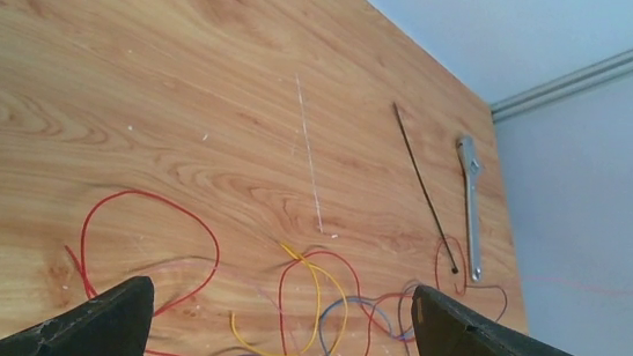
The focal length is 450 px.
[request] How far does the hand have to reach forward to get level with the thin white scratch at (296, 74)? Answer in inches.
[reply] 13.6
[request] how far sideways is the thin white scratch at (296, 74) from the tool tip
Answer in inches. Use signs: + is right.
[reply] 0.3
